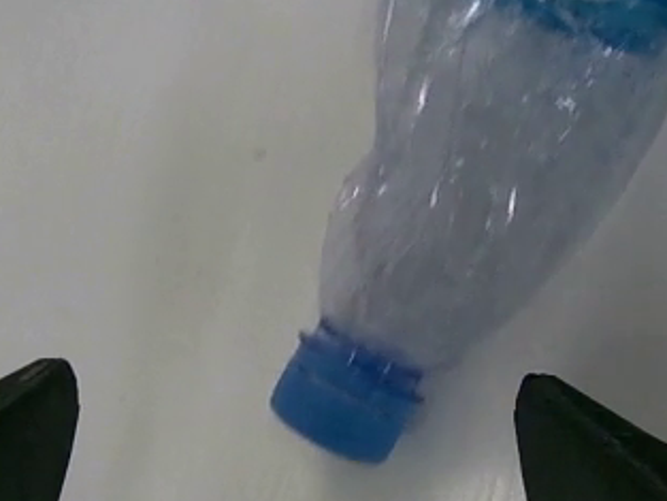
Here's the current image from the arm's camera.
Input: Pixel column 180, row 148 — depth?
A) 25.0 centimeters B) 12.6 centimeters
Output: A
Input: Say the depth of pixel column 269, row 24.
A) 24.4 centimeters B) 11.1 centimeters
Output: A
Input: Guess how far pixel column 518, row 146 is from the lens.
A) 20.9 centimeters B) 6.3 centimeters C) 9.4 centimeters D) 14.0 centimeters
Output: A
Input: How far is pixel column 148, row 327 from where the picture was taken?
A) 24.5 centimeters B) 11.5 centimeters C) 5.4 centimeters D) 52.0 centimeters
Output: A
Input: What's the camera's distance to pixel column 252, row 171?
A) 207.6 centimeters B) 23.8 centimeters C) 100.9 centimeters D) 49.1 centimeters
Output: B
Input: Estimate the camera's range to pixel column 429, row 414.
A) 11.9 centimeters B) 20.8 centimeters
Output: B
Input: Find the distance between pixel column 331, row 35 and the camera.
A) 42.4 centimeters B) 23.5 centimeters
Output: B
